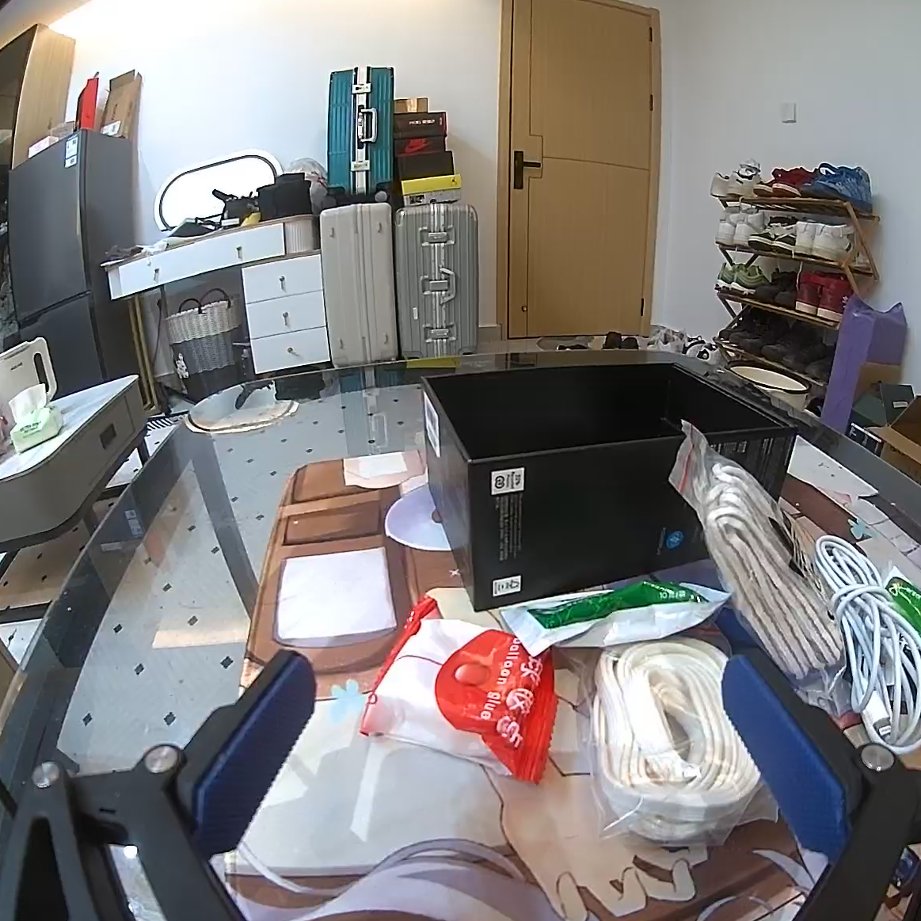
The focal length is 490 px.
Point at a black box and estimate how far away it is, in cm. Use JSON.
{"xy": [547, 466], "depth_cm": 18.6}
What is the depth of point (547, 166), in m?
2.07
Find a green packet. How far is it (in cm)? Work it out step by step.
Position in the image: (640, 595)
Edges: (532, 616), (692, 589)
Size in pixels = √((692 − 532)² + (616 − 589)²) = 162 px
True size ≈ 6.1 cm
Distance from the camera = focal length × true size / size in pixels = 490 × 6.1 / 162 = 18.5 cm
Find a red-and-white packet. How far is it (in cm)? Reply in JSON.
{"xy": [459, 687], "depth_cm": 15.2}
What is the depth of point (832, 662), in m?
0.14
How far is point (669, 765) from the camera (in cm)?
12.8
